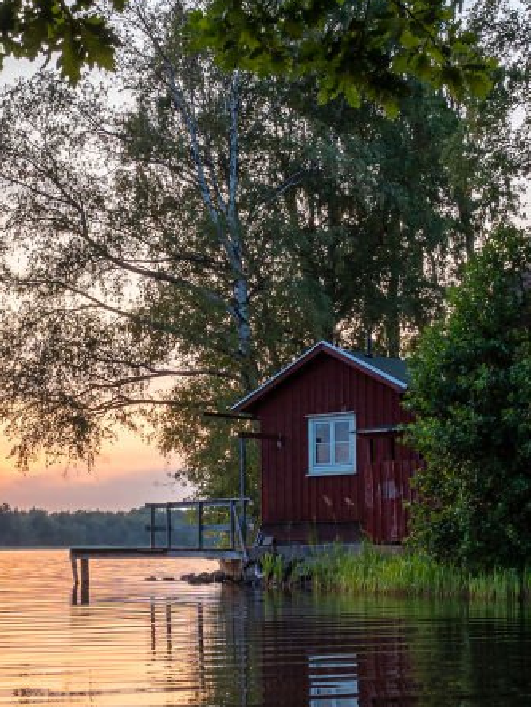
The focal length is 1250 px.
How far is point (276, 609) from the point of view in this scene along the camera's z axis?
22.0 m

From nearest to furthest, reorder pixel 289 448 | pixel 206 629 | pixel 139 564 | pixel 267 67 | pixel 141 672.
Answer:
1. pixel 267 67
2. pixel 141 672
3. pixel 206 629
4. pixel 289 448
5. pixel 139 564

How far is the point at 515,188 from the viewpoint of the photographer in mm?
36328

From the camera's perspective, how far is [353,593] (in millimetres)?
26426

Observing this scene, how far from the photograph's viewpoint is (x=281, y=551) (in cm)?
3340

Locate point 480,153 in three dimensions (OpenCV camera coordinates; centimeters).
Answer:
(459, -424, 2828)

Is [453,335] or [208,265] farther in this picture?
[208,265]

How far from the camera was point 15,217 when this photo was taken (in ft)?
119

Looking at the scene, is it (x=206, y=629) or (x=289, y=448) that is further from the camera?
(x=289, y=448)

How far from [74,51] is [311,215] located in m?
35.2

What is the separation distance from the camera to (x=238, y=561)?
1278 inches

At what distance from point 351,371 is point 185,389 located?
7.45 metres

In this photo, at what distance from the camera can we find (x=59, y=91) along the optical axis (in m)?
36.8

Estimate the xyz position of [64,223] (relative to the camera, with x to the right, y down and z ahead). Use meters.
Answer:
(-5.82, -3.74, 36.50)

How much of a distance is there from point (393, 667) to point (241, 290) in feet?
83.7

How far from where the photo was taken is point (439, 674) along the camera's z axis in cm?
1088

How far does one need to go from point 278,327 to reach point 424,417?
1333 cm

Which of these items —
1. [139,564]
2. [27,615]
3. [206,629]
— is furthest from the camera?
[139,564]

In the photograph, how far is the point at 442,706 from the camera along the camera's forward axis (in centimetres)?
883

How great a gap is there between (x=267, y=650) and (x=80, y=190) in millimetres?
25234

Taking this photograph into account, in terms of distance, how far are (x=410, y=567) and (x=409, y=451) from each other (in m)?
6.73

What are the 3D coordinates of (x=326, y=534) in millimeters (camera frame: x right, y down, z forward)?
(1644, 4878, 33634)
